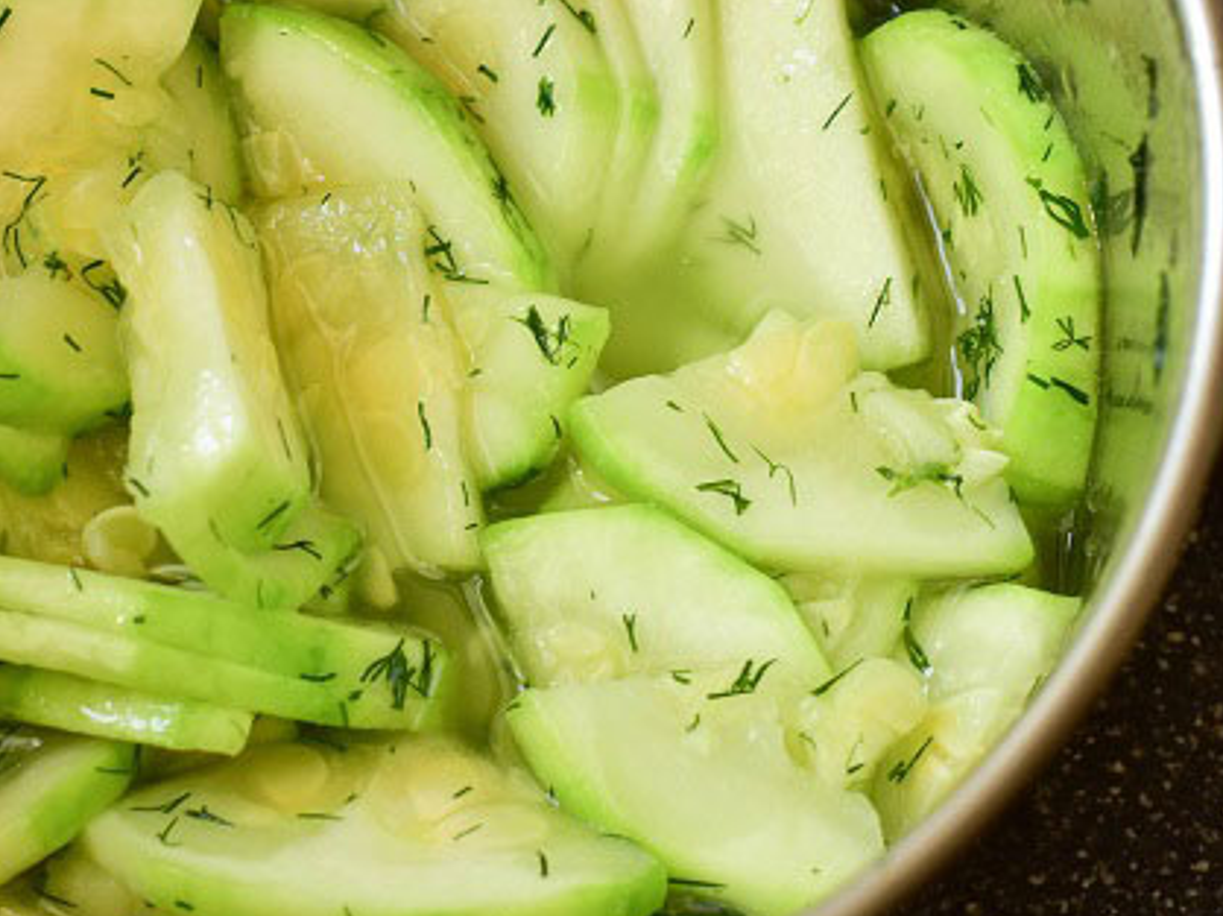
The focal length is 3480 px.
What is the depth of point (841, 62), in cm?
42.2
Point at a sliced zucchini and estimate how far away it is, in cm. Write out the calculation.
Pixel: (375, 850)
Edges: (89, 826), (662, 873)
Size in pixels = √((662 - 89)² + (873 - 826)²) = 575 px
Physical size ≈ 6.3 cm
Distance from the camera = focal length × physical size / size in pixels = 3480 × 6.3 / 575 = 38.1 cm
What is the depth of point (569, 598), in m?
0.399
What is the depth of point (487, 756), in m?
0.398
